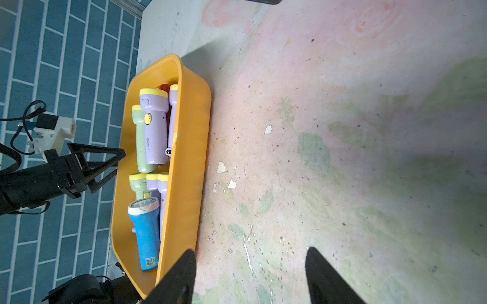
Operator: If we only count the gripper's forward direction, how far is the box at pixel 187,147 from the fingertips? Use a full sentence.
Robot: To be level with the box at pixel 187,147, the gripper must still advance 16.9cm.
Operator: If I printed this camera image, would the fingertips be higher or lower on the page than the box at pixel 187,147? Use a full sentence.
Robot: The fingertips are lower in the camera image.
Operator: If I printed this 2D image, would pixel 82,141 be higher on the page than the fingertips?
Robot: Yes.
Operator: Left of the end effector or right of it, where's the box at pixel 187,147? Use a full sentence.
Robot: For alignment with the box at pixel 187,147, the direction of travel is left.
